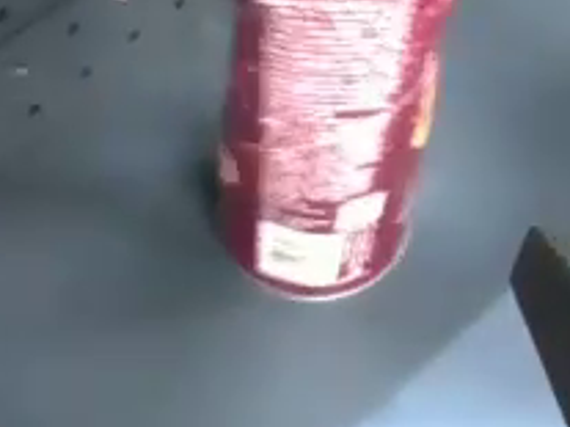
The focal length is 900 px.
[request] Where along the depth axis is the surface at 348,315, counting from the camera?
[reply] 12.2 inches, roughly.
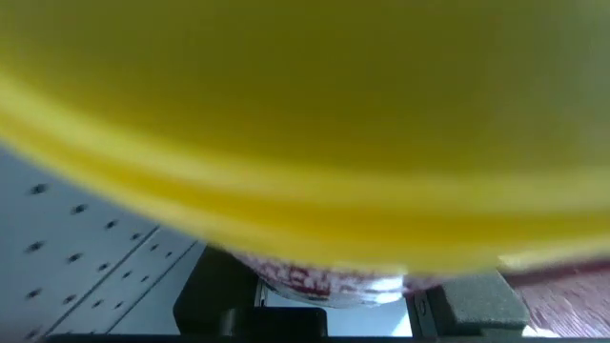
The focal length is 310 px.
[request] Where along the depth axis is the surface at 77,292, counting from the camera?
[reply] 7.2 inches, roughly.
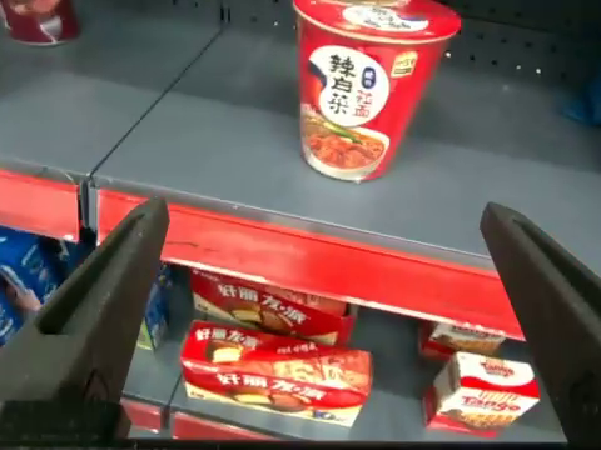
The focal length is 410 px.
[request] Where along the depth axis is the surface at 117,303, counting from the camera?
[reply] 3.4 inches, roughly.
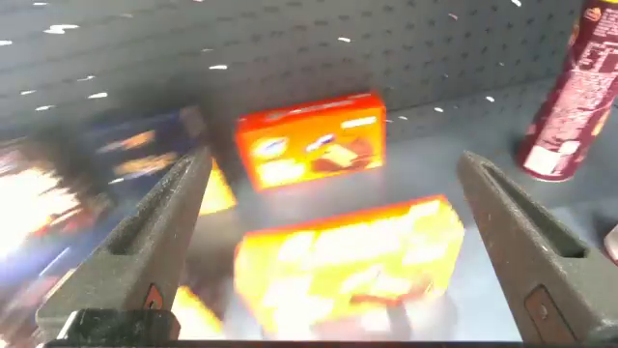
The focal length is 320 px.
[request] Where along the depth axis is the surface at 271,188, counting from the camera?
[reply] 16.8 inches, roughly.
